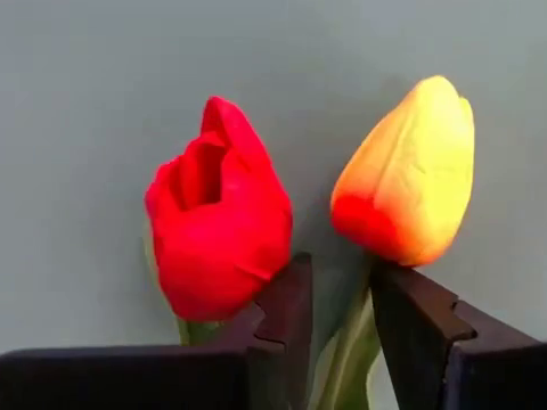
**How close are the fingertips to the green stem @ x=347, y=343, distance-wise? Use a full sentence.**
The green stem @ x=347, y=343 sits 2.4cm from the gripper's fingertips.

